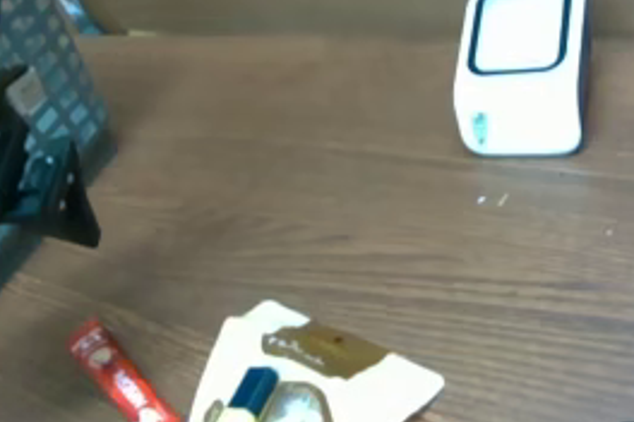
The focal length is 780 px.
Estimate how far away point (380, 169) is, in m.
0.655
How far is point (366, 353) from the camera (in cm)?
52.3
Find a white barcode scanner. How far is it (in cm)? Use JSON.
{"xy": [517, 92], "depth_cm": 56.4}
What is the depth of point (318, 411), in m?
0.471
